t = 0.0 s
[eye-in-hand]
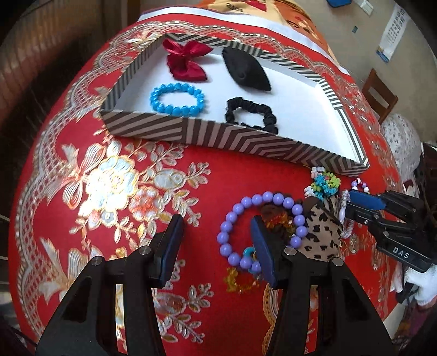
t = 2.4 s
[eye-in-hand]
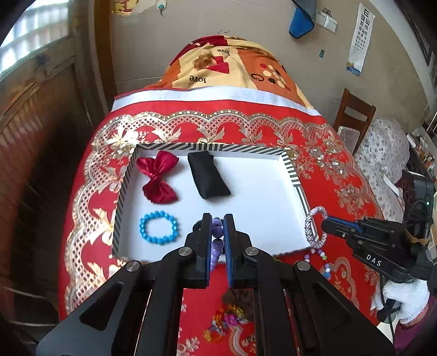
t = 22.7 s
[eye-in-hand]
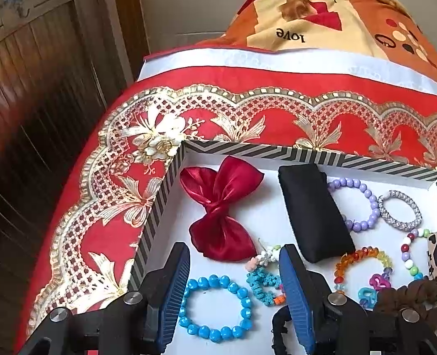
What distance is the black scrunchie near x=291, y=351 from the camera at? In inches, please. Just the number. 6.4
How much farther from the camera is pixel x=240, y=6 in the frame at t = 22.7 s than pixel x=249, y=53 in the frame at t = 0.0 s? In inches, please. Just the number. 13.0
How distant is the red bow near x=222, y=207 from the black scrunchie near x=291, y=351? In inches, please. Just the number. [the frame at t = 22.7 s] 5.6
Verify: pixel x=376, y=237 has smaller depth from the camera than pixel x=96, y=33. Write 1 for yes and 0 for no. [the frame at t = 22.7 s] 1
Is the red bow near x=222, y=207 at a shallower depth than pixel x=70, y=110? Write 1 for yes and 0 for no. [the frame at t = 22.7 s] 1
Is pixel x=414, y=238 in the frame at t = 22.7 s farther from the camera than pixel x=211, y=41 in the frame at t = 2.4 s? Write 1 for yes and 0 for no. 0
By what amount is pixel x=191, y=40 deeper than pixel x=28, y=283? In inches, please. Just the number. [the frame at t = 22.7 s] 14.0
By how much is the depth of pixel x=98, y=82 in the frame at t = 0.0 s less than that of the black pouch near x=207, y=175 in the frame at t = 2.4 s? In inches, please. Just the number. 4.7
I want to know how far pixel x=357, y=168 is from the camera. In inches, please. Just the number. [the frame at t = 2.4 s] 17.3
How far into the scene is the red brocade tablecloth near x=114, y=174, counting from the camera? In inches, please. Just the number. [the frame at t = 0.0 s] 5.2
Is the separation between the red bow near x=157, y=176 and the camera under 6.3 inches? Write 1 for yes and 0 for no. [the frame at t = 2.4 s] 0
